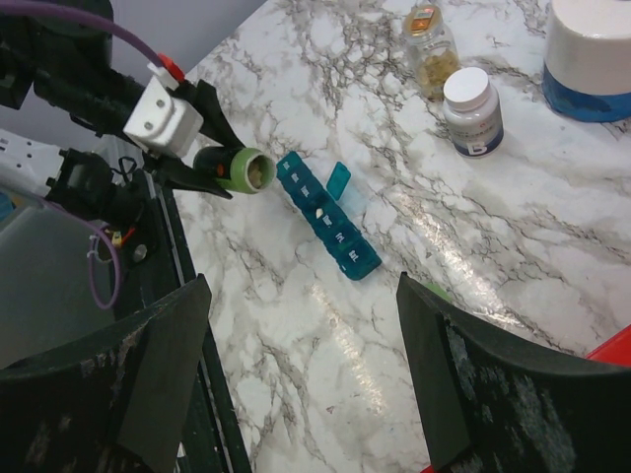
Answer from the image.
width of the pill organizer at x=353, y=253 in scene: 3.9 cm
the pill organizer at x=353, y=253–the white-capped bottle at x=471, y=110 distance: 17.7 cm
the white-capped bottle at x=471, y=110 - width: 4.9 cm
